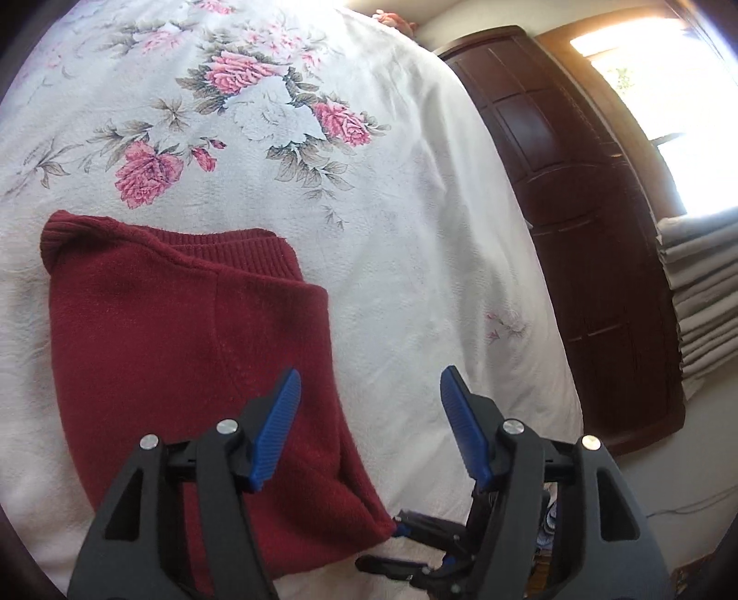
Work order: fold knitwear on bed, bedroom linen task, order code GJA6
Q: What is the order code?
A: GJA6
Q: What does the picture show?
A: A folded dark red knitted garment lies on a bed with a white floral cover, with black and blue gripper fingers in front and a dark wooden headboard and a window to the right.
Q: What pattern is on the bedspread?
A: It has pink and white flowers with grey-green leaves.
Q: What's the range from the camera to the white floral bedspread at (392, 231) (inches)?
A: 15.9 in
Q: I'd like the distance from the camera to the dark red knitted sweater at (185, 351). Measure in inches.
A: 6.2 in
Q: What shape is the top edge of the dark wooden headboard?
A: Its edge is curved.
